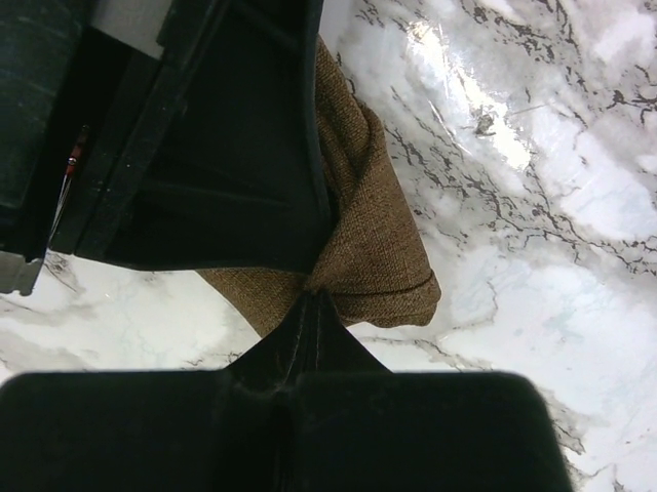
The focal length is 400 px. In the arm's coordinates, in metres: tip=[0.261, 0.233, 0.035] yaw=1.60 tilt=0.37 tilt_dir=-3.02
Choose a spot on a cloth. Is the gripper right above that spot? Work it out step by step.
Cloth: pixel (373, 267)
Going straight down, the gripper lands at: (318, 269)
Offset right in the image ≈ 0.021 m
Offset up in the image ≈ 0.017 m
Image right, in the arm's axes = (cos(yaw), sin(yaw)) = (cos(1.60), sin(1.60)) = (-0.029, 1.000)
Image up, in the arm's axes = (-sin(yaw), cos(yaw)) = (-1.000, -0.029)
Move = offset right × image right + offset up × image up = 0.021 × (-0.029, 1.000) + 0.017 × (-1.000, -0.029) = (-0.018, 0.021) m
Target = tip + move = (0.261, 0.233) + (-0.018, 0.021) = (0.243, 0.254) m
Distance to move = √((-0.018)² + 0.021²) = 0.028 m
Lined up (within 0.02 m)? 0.028 ≥ 0.02, so no
